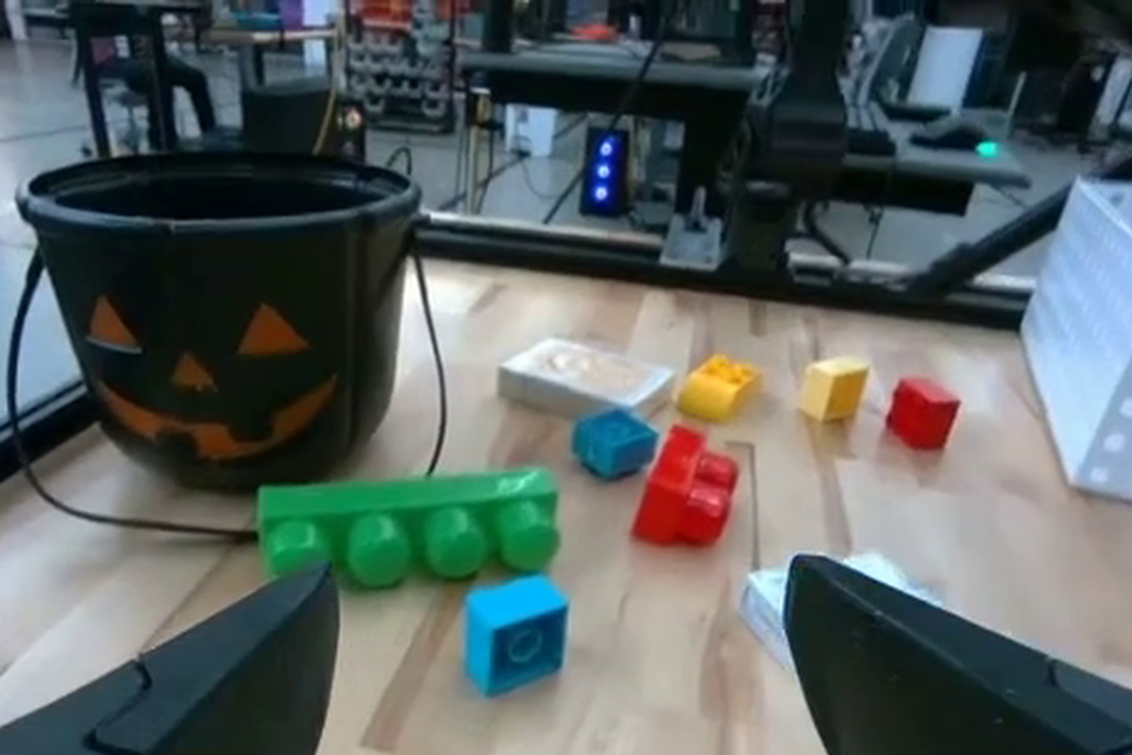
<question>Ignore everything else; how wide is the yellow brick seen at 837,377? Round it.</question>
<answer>4 centimeters</answer>
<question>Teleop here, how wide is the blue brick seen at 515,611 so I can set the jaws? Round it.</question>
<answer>4 centimeters</answer>
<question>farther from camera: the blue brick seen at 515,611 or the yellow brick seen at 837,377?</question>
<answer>the yellow brick</answer>
